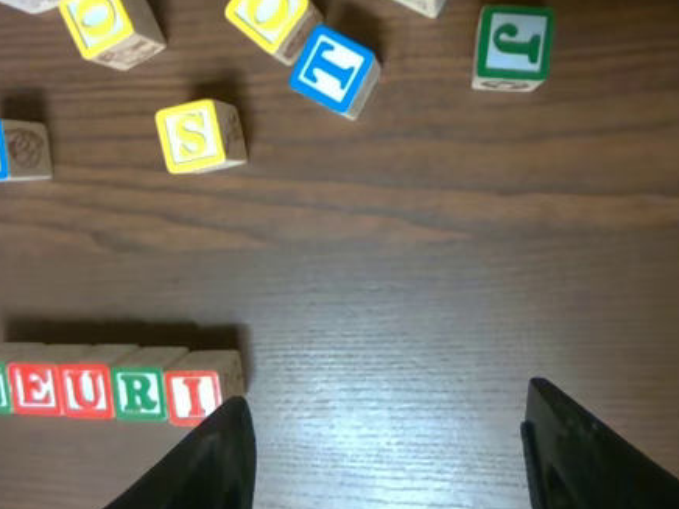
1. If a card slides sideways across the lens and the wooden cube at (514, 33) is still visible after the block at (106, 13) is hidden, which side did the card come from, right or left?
Left
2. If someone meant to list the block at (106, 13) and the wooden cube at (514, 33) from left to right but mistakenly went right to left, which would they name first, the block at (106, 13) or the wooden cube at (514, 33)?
The wooden cube
